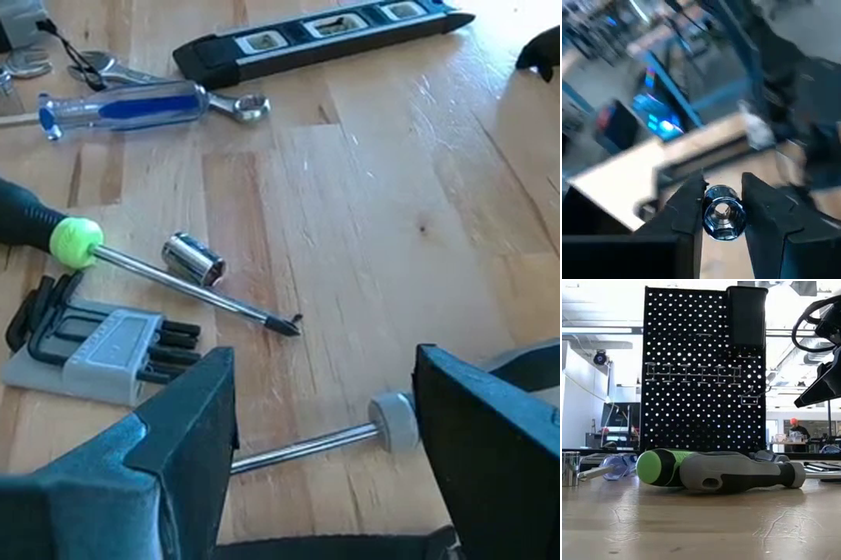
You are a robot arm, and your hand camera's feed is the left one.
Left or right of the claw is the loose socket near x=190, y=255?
left

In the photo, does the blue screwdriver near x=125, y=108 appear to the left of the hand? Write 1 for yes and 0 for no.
1

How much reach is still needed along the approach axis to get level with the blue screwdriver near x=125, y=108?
21 centimetres

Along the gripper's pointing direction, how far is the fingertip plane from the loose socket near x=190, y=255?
12 centimetres

